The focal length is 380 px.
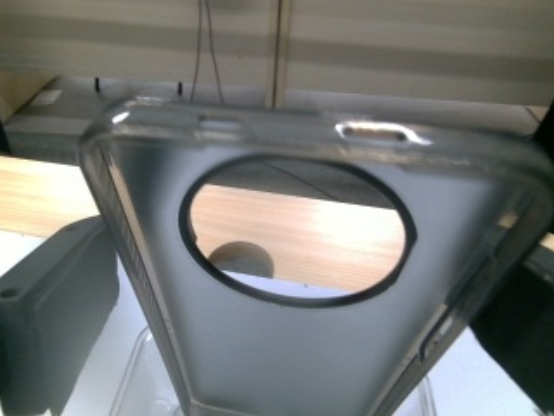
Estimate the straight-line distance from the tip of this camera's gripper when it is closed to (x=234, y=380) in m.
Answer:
0.053

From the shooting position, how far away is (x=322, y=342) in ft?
0.294

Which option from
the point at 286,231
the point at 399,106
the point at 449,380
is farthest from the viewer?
the point at 399,106

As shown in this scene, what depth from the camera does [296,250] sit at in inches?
11.06

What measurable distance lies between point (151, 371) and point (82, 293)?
0.453ft

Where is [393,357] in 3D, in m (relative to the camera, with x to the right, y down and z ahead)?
(0.027, 0.035, 0.090)

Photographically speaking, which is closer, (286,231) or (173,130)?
(173,130)

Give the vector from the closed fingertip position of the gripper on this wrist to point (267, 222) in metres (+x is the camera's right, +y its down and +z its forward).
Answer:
(-0.007, 0.005, 0.186)

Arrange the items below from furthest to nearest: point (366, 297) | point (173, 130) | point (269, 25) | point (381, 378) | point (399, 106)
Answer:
1. point (399, 106)
2. point (269, 25)
3. point (381, 378)
4. point (366, 297)
5. point (173, 130)

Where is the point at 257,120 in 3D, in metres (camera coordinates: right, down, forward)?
(-0.003, -0.012, 0.053)

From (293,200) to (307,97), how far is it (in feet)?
4.566

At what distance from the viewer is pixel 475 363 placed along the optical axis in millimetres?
207

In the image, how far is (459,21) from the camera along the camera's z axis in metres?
1.152

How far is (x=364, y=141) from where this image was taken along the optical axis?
52 mm

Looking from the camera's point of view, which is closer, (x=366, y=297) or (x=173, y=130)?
(x=173, y=130)

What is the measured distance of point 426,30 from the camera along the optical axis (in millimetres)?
1172

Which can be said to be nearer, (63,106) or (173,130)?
(173,130)

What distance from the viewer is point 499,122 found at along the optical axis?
66.91 inches

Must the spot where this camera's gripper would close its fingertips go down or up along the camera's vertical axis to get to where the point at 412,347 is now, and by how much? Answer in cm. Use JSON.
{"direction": "down", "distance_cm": 2.4}

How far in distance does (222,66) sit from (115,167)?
133.5 cm

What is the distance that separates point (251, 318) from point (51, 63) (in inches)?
62.45

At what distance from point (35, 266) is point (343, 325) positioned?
0.062 m

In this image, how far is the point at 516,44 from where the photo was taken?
1.186m

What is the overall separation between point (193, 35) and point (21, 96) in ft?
3.405

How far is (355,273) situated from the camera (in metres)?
0.269

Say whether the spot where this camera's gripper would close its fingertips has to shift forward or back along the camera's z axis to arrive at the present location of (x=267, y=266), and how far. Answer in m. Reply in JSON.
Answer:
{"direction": "forward", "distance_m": 0.153}

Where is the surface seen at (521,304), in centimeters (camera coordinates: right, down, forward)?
(4.6, 1.8, 7.6)
